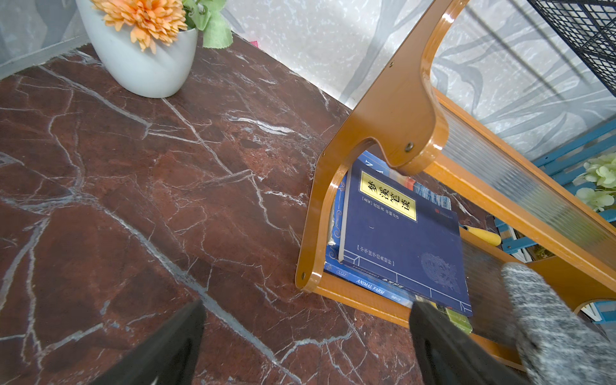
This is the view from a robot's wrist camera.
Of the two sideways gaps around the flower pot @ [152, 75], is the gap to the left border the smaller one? yes
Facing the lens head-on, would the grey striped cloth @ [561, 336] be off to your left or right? left
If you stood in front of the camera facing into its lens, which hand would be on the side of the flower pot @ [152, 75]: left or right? right
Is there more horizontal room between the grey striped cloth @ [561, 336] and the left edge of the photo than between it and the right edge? yes
